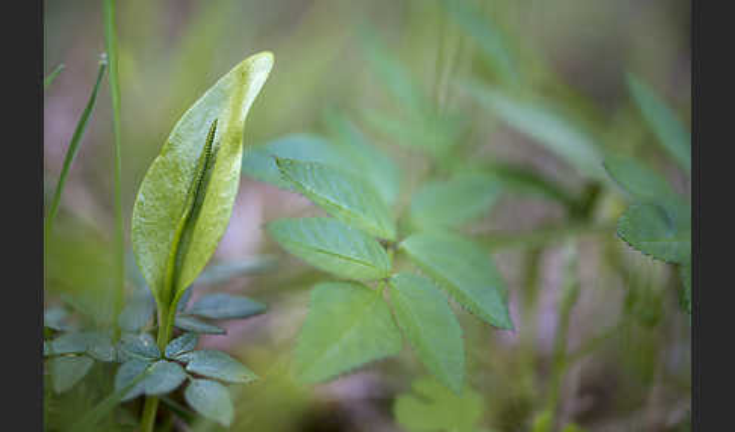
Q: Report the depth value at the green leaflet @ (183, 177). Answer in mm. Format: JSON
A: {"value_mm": 241}
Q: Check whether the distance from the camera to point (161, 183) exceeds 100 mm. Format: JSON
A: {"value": true}
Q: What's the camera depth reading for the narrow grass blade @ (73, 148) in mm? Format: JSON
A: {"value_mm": 248}
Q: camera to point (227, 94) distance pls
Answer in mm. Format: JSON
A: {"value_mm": 239}
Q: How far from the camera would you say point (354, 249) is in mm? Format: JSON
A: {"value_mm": 248}
